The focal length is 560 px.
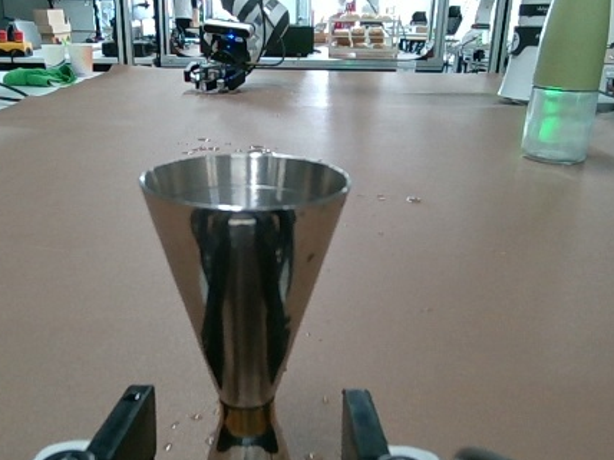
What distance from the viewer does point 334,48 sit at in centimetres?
257.0

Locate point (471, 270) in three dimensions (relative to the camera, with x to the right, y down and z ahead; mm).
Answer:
(106, 26, 365)

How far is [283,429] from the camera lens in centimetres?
21.7

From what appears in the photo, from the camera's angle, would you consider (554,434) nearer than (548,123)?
Yes

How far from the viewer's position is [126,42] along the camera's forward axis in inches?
65.95

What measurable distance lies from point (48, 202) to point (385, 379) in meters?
0.342

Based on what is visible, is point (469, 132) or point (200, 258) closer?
point (200, 258)

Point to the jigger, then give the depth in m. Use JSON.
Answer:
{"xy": [244, 260], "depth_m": 0.111}

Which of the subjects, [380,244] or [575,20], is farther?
[575,20]

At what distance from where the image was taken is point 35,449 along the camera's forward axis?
0.653 feet

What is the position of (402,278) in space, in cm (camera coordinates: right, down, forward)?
(5.9, 3.0, 35.0)

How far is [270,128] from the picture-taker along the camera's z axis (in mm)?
811

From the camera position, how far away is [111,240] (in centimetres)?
39.0

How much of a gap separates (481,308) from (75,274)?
241mm

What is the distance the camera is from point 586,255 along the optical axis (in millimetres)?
392

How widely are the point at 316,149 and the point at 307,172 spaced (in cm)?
55.3

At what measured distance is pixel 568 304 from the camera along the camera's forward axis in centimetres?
32.4

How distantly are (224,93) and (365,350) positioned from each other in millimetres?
982
